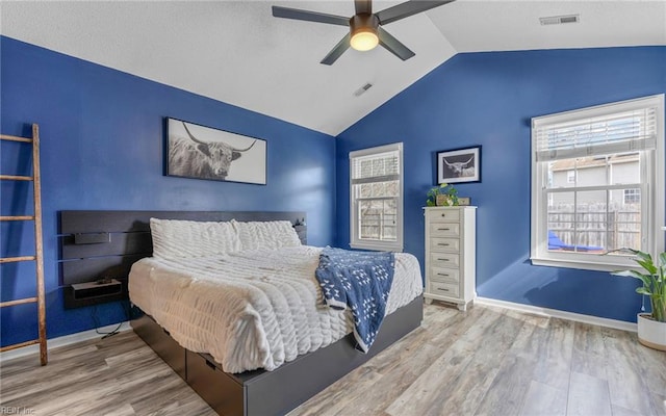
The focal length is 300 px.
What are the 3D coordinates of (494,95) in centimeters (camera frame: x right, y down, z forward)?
(197, -138, 367)

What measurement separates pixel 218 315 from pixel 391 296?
1434mm

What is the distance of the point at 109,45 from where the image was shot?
265 cm

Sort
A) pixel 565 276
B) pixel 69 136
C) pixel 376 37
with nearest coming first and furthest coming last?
1. pixel 376 37
2. pixel 69 136
3. pixel 565 276

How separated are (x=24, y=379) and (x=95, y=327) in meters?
0.73

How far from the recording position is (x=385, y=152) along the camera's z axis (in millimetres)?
4680

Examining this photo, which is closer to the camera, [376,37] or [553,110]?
[376,37]

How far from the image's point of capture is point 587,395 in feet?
6.06

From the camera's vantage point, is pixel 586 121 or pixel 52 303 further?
pixel 586 121

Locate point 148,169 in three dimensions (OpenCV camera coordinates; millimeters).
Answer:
(-1920, -406, 3133)

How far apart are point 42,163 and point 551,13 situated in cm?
450

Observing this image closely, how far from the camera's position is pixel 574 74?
3150 mm

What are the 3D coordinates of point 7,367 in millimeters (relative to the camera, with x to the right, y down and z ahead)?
(-2375, 1167, 2201)

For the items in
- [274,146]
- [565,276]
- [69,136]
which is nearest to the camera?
[69,136]

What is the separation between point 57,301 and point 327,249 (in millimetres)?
2520

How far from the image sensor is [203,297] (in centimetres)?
173

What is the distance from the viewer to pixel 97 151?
110 inches

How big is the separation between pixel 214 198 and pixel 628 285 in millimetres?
4429

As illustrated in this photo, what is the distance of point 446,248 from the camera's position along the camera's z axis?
3.63m

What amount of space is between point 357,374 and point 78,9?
3.44m

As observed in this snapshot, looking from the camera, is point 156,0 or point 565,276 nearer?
point 156,0

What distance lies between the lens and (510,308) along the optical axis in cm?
351

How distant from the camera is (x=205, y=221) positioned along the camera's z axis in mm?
3518
